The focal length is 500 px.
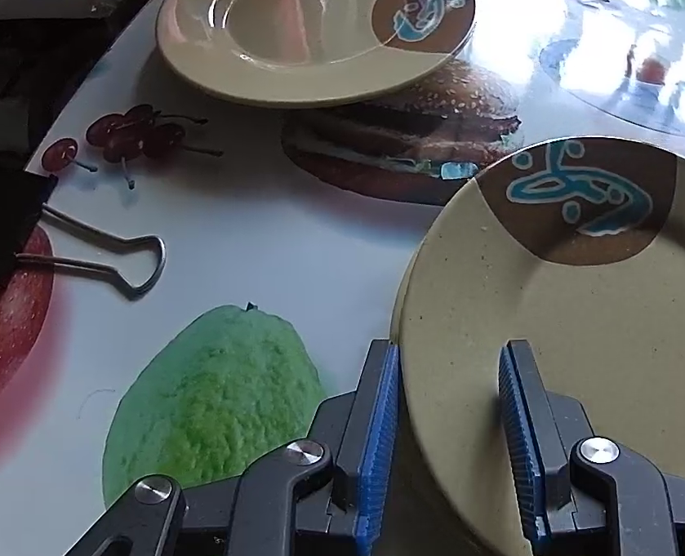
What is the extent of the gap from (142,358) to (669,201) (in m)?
0.181

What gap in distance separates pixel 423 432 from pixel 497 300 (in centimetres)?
4.3

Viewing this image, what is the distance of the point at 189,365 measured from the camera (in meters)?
0.151

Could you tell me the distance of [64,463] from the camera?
0.137m

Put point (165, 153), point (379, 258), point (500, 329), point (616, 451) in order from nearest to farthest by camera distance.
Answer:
point (616, 451) → point (500, 329) → point (379, 258) → point (165, 153)

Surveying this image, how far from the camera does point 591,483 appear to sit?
0.069 m

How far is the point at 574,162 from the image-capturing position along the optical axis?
143 millimetres

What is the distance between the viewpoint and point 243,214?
0.173 metres

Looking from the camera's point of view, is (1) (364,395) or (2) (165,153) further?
(2) (165,153)

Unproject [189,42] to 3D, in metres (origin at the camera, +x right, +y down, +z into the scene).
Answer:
(-0.070, -0.098, 0.194)

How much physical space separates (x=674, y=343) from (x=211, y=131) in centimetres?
18.5

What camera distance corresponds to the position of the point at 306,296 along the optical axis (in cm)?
15.9

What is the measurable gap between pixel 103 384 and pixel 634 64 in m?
0.274

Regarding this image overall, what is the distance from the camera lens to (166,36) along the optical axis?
19.1cm

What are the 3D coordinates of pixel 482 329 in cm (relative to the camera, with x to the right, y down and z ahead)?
(3.6, 1.4, 12.7)

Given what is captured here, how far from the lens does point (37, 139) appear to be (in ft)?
1.737

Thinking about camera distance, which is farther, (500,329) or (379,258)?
(379,258)

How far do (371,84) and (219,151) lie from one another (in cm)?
6.4

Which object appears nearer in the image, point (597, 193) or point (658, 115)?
point (597, 193)

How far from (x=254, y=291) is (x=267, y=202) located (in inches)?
1.33

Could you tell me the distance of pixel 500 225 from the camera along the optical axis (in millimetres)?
138

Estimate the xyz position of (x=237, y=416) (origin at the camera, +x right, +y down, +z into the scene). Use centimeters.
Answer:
(-3.2, 4.1, 14.3)

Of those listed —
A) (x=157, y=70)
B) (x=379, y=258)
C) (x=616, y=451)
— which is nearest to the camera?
(x=616, y=451)
